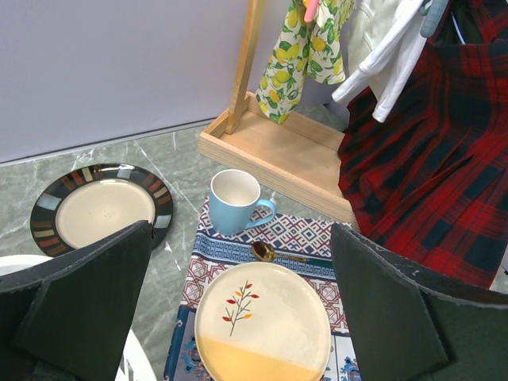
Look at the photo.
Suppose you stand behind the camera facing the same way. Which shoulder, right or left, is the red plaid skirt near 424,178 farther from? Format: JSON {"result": "left"}
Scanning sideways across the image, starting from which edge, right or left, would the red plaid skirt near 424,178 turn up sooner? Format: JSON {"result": "right"}
